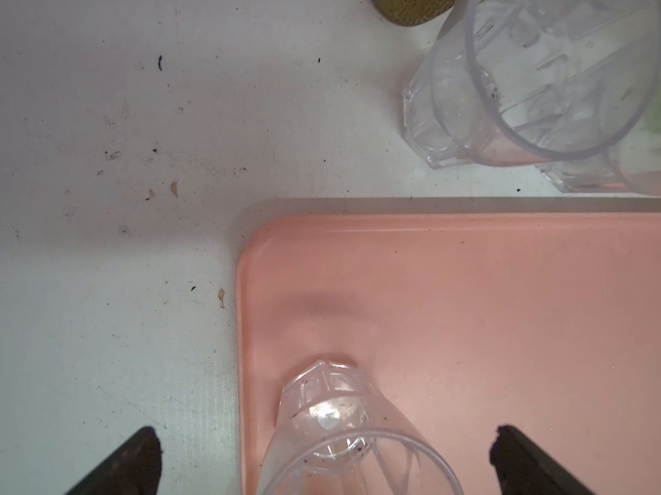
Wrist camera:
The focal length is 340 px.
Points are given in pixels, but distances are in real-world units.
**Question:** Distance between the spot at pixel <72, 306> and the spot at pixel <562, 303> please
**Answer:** 303 mm

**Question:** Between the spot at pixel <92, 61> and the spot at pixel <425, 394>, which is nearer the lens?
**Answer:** I'd say the spot at pixel <92, 61>.

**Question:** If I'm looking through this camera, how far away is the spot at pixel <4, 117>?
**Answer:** 180 mm or so.

